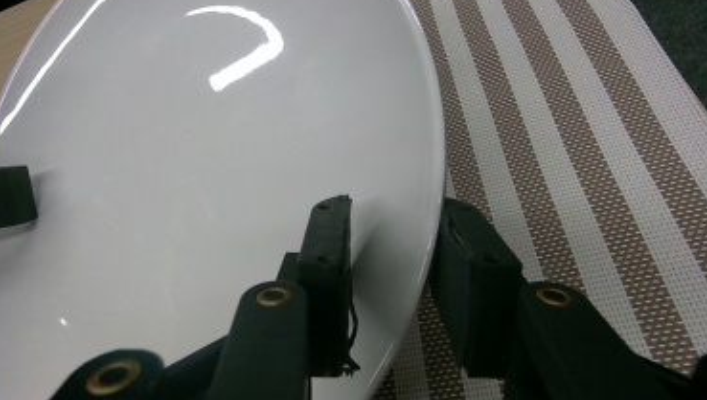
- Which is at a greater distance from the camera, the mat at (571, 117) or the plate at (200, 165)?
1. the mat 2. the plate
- 1
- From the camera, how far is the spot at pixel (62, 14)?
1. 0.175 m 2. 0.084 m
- 1
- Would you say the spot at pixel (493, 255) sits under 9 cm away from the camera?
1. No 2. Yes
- 2
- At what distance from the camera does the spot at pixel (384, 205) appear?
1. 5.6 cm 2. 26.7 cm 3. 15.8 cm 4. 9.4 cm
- 4
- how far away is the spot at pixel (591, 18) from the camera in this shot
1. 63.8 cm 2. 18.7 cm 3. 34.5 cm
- 2
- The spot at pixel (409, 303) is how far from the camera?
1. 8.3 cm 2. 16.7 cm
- 1
